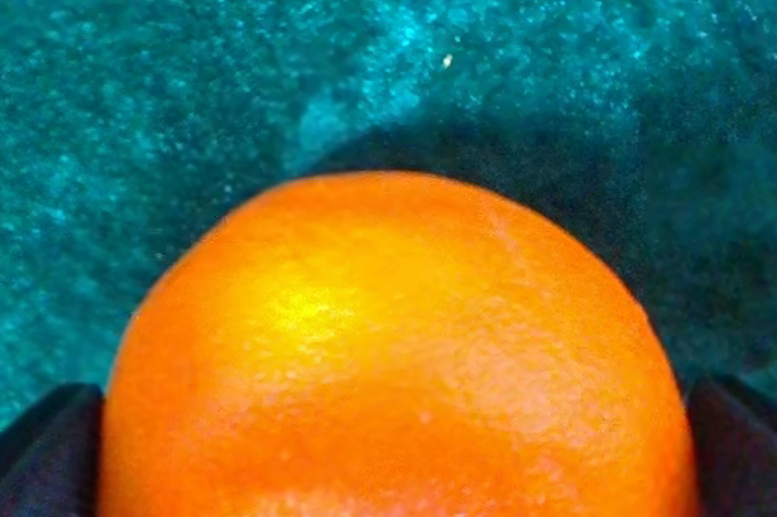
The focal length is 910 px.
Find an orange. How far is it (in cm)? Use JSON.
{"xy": [386, 376], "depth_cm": 9.2}
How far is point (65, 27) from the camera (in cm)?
12.4
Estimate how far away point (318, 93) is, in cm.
13.0
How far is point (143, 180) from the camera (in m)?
0.135
